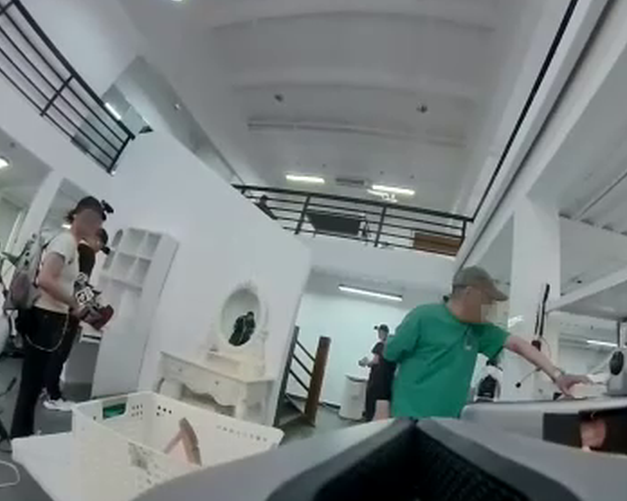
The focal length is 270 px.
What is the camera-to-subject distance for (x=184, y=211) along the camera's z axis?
3457 millimetres

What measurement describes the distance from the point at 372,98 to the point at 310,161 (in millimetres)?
2644

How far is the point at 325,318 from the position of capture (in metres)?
4.83

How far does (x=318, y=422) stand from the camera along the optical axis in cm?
367.2

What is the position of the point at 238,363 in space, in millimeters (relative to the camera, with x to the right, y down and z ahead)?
(-729, 1001, 2486)

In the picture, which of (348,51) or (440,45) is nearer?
(440,45)

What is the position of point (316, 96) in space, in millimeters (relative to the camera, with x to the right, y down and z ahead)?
(-91, -2927, 5119)

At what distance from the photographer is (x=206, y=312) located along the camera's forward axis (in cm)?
291.8

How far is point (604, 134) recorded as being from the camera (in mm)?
800

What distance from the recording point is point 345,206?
4.86m

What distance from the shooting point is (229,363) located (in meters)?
2.50

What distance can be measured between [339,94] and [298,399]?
5.20 m

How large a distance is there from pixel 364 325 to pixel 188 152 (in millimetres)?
3775

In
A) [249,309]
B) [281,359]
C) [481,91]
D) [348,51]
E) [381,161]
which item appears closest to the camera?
[281,359]

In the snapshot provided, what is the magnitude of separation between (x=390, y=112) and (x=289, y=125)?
2330 millimetres

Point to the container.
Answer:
[164,435]

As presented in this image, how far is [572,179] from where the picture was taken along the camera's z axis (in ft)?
3.73
